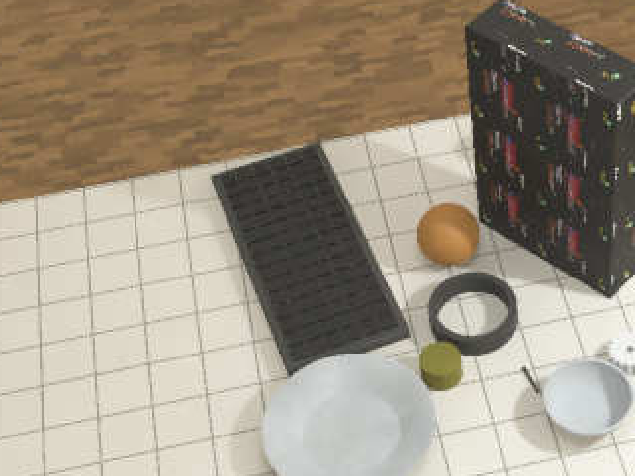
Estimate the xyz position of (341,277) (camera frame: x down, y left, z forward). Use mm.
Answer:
(41, -25, 1451)

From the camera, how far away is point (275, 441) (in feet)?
4.352

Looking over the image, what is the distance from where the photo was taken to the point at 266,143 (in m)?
2.865

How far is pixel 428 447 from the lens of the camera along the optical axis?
129.0cm

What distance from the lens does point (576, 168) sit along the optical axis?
4.278 ft

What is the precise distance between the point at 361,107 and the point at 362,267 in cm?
147.5

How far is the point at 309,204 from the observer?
1528 millimetres

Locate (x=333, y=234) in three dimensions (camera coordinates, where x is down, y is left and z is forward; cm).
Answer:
(-0.4, -1.7, 149.4)

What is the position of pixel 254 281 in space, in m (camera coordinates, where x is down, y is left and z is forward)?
(0.046, 0.066, 1.468)

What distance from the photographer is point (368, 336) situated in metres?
1.398

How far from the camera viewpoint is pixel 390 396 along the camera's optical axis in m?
1.353

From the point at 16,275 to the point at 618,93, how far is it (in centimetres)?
69.4

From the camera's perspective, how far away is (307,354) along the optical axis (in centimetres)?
139.0

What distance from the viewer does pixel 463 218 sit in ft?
4.670
